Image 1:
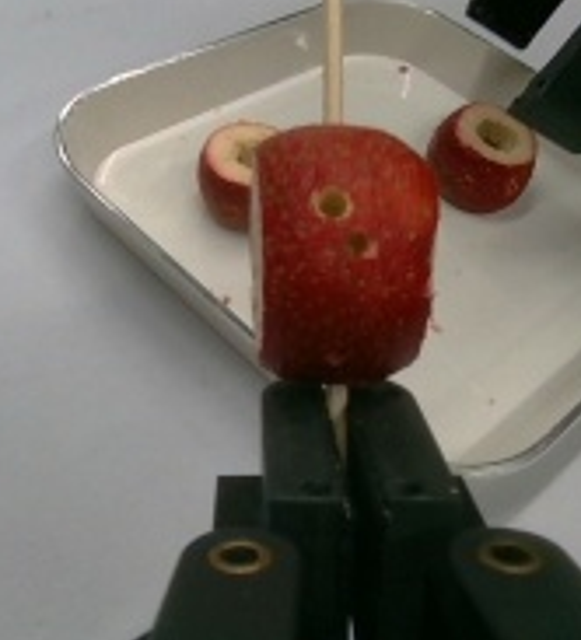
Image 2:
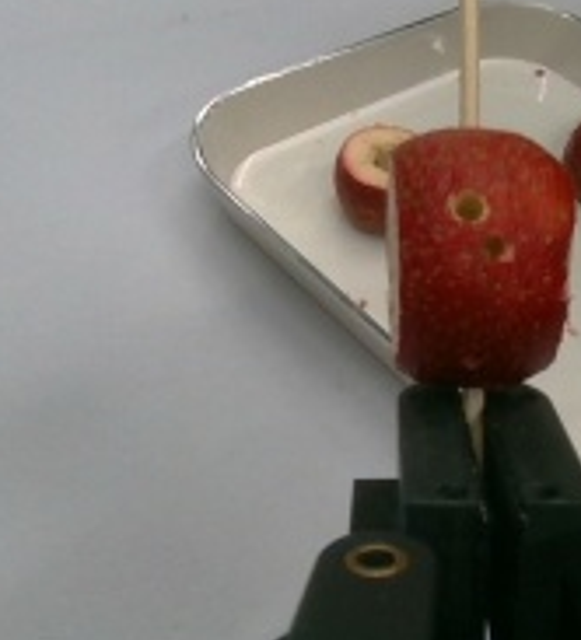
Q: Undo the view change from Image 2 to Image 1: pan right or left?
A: left
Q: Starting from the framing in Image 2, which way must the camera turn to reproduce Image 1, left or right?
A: right
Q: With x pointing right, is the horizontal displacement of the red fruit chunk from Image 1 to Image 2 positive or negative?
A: positive
